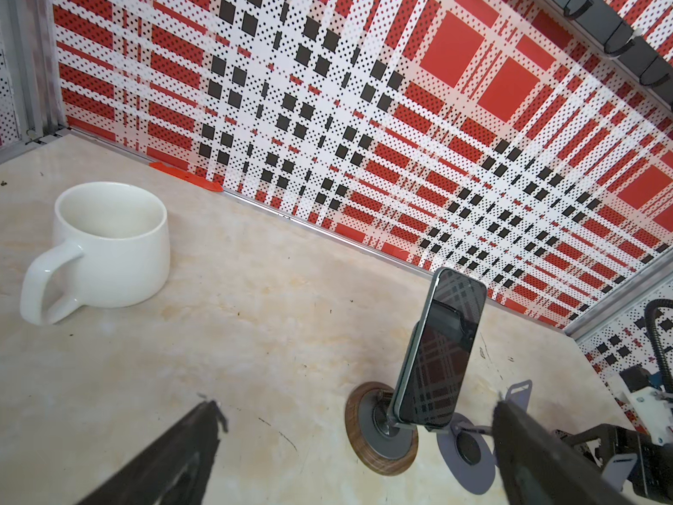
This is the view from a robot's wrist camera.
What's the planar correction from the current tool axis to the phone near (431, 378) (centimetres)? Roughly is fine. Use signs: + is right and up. [8, -14]
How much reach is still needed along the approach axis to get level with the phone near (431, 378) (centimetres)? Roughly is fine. 14
